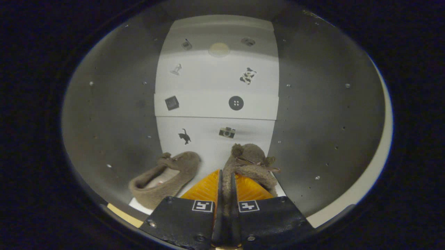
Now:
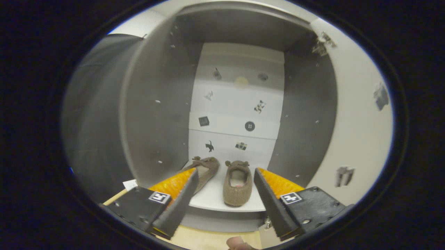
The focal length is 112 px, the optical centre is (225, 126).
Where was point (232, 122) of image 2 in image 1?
[211, 100]
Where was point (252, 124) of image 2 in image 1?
[239, 100]
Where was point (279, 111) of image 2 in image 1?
[275, 82]
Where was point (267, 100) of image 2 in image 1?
[257, 67]
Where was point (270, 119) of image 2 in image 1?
[264, 93]
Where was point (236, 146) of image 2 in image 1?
[220, 132]
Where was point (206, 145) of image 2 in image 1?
[180, 135]
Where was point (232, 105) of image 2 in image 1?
[208, 77]
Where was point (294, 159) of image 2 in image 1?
[309, 149]
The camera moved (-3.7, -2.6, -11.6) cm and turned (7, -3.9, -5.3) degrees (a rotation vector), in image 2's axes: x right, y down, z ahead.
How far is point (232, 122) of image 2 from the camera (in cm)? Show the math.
Same point in image 1: (211, 100)
Lens distortion: too large to triangulate
Depth ≈ 39.3 cm
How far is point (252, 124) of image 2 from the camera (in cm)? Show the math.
Same point in image 1: (239, 100)
Lens distortion: too large to triangulate
Depth ≈ 38.9 cm
